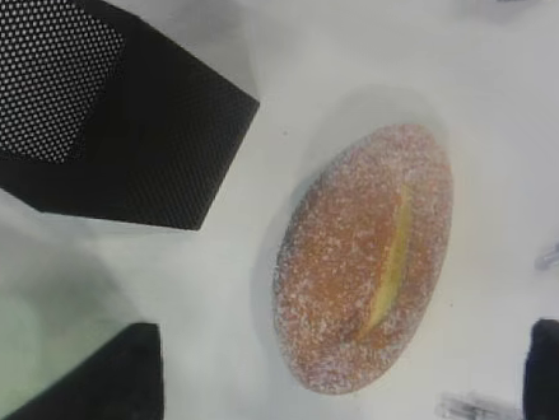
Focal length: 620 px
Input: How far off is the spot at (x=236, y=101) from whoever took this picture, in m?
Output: 0.286 m
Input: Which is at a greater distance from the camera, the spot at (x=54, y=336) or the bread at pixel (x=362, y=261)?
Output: the spot at (x=54, y=336)
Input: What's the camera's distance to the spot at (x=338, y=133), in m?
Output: 0.295 m
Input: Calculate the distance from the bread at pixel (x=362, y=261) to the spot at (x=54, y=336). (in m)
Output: 0.186 m
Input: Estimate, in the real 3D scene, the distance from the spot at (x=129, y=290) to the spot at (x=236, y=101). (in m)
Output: 0.111 m
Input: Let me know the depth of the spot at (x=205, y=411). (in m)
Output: 0.302 m
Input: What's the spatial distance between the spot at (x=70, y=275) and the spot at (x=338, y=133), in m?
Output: 0.157 m
